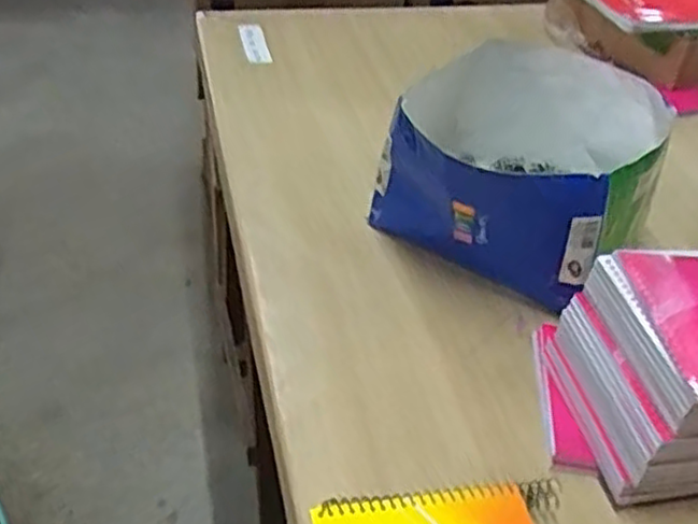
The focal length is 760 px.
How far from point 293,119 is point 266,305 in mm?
427

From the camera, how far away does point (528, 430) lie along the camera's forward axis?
547 mm

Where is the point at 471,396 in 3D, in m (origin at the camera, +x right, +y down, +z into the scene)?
(0.092, 0.100, 0.566)

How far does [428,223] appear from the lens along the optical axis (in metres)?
0.665

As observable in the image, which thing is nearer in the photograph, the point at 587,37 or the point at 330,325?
the point at 330,325

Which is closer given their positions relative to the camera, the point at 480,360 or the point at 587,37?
the point at 480,360

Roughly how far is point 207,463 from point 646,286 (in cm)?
121.9

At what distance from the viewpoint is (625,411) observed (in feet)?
1.629

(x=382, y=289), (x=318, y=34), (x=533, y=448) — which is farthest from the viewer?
(x=318, y=34)

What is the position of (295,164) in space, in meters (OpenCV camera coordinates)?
(-0.068, -0.124, 0.959)

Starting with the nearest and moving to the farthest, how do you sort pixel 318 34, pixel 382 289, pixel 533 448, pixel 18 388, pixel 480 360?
pixel 533 448 < pixel 480 360 < pixel 382 289 < pixel 318 34 < pixel 18 388

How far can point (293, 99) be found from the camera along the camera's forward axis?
3.391 ft

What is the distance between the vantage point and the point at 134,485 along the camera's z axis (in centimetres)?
153.8

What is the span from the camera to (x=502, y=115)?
2.630 ft

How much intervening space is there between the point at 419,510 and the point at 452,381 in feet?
0.472

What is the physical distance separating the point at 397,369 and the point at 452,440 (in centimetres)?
7.2

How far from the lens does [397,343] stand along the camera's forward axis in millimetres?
600

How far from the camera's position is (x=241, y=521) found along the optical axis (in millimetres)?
1435

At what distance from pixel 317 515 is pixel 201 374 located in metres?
1.512

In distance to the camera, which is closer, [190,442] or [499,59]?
[499,59]

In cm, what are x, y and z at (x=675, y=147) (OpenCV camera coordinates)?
(39.8, -13.9, 92.5)

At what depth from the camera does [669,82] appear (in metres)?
1.034

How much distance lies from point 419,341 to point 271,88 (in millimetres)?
538
